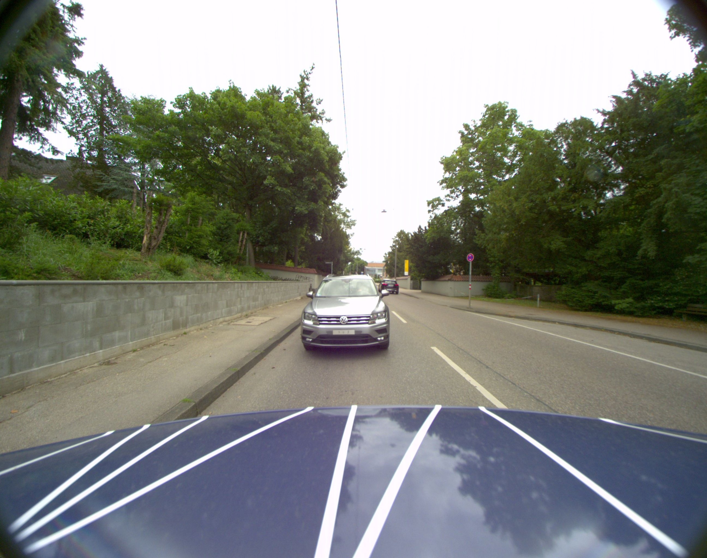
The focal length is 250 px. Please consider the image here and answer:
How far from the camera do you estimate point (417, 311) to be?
1240 centimetres

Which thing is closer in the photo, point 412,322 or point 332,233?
point 412,322

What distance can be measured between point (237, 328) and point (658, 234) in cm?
1800

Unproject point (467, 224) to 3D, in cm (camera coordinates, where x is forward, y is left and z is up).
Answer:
(2698, -1218, 618)

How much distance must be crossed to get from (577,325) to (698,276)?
18.4 feet

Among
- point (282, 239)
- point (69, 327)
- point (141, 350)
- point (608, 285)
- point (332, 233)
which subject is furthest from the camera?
point (332, 233)

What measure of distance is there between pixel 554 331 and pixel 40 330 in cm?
1209

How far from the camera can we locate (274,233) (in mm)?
17943

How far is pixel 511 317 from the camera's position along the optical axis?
441 inches

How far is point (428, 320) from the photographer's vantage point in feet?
32.0

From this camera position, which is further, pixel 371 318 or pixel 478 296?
pixel 478 296

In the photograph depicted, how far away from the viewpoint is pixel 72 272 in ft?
16.9

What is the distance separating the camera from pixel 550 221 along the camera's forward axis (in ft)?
46.7

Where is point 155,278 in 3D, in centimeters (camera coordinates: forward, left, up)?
(723, 582, 11)

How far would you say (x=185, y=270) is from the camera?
7.66 meters

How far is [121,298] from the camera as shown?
4151 mm

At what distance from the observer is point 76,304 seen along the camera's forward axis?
11.4ft

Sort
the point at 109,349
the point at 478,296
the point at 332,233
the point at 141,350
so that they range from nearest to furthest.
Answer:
1. the point at 109,349
2. the point at 141,350
3. the point at 478,296
4. the point at 332,233

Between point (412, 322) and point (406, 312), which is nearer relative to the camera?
point (412, 322)

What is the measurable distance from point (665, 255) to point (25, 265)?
19.2m

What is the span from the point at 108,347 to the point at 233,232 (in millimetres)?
9435

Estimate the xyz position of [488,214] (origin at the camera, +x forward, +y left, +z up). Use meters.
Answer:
(13.75, -7.42, 3.73)

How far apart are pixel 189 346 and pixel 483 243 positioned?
16587 millimetres
